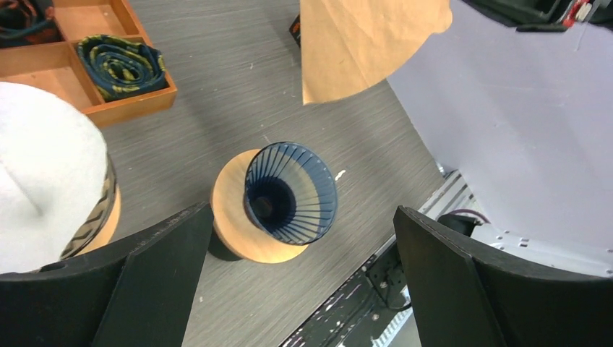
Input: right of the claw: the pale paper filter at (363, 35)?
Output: yes
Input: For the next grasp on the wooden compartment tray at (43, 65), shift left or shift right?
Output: left
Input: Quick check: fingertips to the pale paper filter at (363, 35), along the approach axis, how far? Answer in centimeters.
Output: 14.9 cm
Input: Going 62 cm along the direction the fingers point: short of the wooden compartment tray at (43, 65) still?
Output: no
